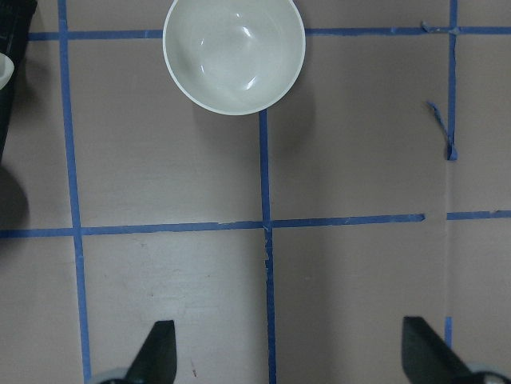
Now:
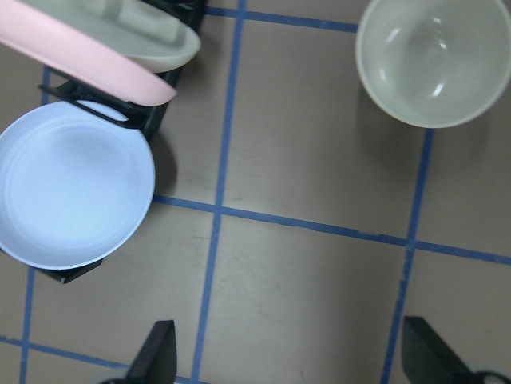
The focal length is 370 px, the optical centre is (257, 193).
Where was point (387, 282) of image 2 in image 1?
[255, 266]
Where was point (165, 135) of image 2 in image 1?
[8, 167]
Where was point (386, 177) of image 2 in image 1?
[231, 166]
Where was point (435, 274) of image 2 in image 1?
[298, 250]
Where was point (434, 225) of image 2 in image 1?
[285, 202]
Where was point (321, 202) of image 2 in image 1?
[175, 203]
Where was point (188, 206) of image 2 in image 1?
[47, 233]
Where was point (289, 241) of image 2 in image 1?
[153, 247]
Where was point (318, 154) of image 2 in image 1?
[163, 158]
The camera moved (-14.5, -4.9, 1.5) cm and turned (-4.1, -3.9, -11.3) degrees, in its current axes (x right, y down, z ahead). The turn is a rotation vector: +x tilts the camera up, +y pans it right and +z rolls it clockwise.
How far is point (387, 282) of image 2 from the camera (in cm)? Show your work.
Same point in image 1: (255, 266)
Lens distortion: small
With the camera's turn undone = (255, 266) rotated by (4.1, 3.9, 11.3) degrees = (268, 240)
Shift in x = 268 - 387 = -119 px
Pixels from centre = 268 - 257 = 11 px
Depth = (focal length * move right - pixels from centre * move ahead) / shift = (370 * (-14.5) - 11 * 1.5) / (-119) = (-5365 - 16.5) / (-119) = -5381.5 / (-119) = 45.2 cm
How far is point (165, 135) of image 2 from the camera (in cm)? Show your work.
Same point in image 1: (8, 167)
Lens distortion: small
With the camera's turn undone = (8, 167) rotated by (4.1, 3.9, 11.3) degrees = (52, 97)
Shift in x = 52 - 165 = -113 px
Pixels from centre = 52 - 257 = -205 px
Depth = (focal length * move right - pixels from centre * move ahead) / shift = (370 * (-14.5) - (-205) * 1.5) / (-113) = (-5365 - (-307.5)) / (-113) = -5057.5 / (-113) = 44.8 cm
